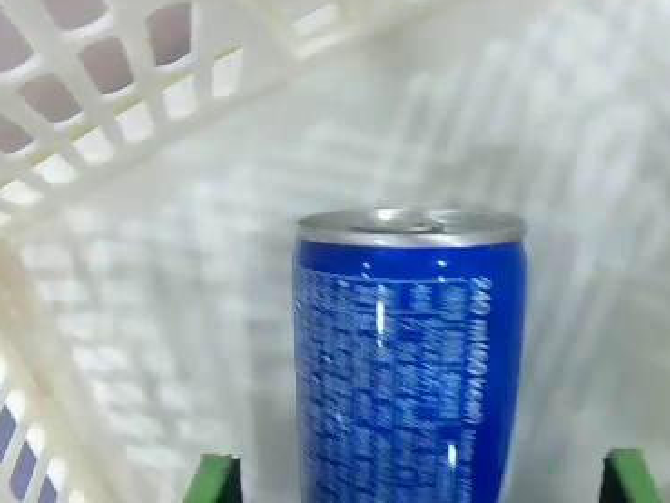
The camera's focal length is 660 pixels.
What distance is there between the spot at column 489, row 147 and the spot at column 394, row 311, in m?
0.064 meters.
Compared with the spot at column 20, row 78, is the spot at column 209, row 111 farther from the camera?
Yes.
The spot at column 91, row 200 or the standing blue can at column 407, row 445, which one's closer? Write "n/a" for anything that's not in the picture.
The standing blue can at column 407, row 445.
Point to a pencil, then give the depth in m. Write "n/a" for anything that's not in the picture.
n/a
